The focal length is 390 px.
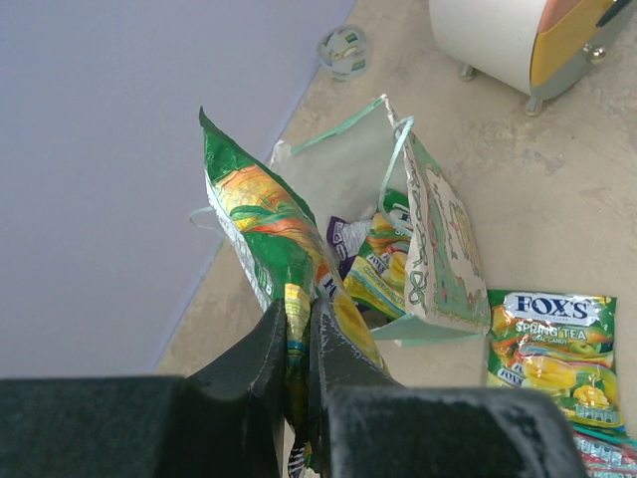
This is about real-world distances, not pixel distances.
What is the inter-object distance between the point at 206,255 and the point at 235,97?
27.5cm

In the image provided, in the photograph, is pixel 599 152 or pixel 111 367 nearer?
pixel 599 152

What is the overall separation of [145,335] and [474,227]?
1.772ft

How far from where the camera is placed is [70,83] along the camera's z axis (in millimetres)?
440

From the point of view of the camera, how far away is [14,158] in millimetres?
419

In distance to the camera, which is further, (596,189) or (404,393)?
(596,189)

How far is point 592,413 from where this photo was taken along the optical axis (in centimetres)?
39.9

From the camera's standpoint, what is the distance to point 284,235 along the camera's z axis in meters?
0.148

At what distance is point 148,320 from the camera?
62.9 cm

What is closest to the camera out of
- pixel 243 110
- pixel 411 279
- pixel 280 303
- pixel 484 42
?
pixel 280 303

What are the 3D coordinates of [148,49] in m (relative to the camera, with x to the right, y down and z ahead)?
(-0.228, -0.252, 0.500)

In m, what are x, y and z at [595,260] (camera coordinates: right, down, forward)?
(0.337, 0.022, 0.474)

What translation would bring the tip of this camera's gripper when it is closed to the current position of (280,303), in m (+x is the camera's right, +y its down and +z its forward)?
(-0.007, -0.003, -0.011)

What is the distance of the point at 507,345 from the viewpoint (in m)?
0.450

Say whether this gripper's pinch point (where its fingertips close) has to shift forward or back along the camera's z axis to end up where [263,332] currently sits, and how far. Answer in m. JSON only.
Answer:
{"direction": "back", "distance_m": 0.041}

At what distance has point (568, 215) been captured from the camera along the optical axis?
1.655 ft

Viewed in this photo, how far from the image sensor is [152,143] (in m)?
0.546

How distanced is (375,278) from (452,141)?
298mm

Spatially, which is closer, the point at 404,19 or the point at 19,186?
the point at 19,186

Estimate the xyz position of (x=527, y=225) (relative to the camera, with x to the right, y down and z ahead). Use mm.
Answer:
(274, -23, 519)

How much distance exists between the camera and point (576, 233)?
1.616 ft

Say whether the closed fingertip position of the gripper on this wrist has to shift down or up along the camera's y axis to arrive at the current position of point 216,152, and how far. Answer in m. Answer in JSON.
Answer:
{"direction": "up", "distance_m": 0.065}

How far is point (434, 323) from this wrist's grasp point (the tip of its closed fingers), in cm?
19.9

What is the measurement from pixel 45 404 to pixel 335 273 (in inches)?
5.29

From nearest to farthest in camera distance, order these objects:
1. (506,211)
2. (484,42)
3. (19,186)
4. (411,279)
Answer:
(411,279) → (19,186) → (484,42) → (506,211)

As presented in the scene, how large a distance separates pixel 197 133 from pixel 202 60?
107mm

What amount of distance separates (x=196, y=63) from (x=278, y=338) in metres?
0.570
